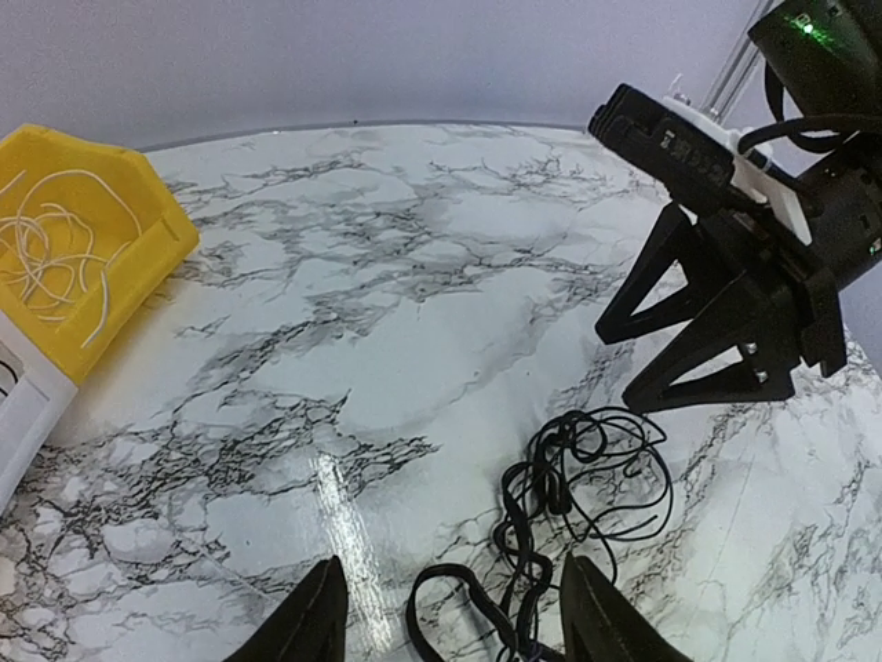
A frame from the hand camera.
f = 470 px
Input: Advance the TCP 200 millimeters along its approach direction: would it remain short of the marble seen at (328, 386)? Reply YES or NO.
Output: NO.
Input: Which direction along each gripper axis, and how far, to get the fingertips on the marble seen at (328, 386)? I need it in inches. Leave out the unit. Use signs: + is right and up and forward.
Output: -2.7, -1.6, 6.1
